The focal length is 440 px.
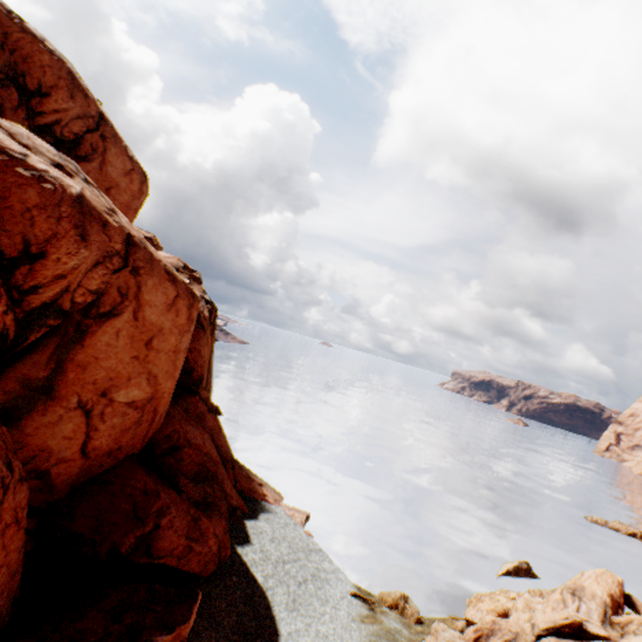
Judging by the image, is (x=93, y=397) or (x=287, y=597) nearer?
(x=93, y=397)

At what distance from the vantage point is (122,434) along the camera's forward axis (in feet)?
69.7

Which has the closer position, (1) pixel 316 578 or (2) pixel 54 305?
(2) pixel 54 305

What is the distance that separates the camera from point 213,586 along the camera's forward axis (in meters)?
19.4

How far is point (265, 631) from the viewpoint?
18.8 m

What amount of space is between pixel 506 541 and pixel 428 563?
1216 centimetres

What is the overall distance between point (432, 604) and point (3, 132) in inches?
1221

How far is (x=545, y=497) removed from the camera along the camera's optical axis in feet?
193

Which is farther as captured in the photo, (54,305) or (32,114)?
(32,114)

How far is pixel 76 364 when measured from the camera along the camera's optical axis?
18221mm

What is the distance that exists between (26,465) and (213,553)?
827 centimetres

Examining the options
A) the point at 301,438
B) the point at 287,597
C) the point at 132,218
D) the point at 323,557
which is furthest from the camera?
the point at 301,438

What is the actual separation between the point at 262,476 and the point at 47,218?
3059 centimetres

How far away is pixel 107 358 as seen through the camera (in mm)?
19533

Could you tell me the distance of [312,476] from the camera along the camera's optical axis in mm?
42945

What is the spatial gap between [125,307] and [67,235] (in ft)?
18.4

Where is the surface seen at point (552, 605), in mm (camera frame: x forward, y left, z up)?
(20189, -10428, -12599)

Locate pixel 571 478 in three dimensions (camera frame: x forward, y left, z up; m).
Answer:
(77.80, -44.85, -27.65)

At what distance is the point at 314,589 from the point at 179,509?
8.18 metres

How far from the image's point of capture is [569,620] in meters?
17.5

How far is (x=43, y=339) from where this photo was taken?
16.8 metres

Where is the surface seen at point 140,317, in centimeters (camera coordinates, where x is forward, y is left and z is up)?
(2088, 811, 28)

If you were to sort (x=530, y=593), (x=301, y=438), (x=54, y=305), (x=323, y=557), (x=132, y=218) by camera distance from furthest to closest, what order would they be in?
1. (x=301, y=438)
2. (x=132, y=218)
3. (x=323, y=557)
4. (x=530, y=593)
5. (x=54, y=305)
